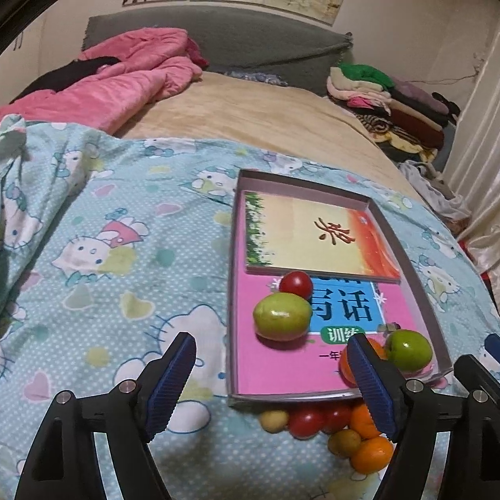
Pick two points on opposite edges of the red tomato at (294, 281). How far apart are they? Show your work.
Real size ≈ 3.1 cm
Opposite edges: (281, 278), (313, 287)
Size in the image = √((313 − 281)² + (287 − 278)²) = 33 px
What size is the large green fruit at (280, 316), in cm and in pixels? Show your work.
Real size ≈ 4.6 cm
Opposite edges: (253, 312), (309, 321)
Size in the image = √((309 − 253)² + (321 − 312)²) = 57 px
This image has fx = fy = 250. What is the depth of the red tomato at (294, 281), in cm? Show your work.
Distance = focal length × real size ÷ size in the image = 250 × 3.1 ÷ 33 = 23.5 cm
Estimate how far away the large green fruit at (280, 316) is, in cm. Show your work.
Distance = focal length × real size ÷ size in the image = 250 × 4.6 ÷ 57 = 20.2 cm
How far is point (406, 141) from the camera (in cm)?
133.0
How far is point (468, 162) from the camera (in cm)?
121.4
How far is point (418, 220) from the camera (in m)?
0.460
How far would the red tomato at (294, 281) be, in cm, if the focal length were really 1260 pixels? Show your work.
Distance = focal length × real size ÷ size in the image = 1260 × 3.1 ÷ 33 = 118.4 cm
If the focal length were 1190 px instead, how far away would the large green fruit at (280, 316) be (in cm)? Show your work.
Distance = focal length × real size ÷ size in the image = 1190 × 4.6 ÷ 57 = 96.0 cm
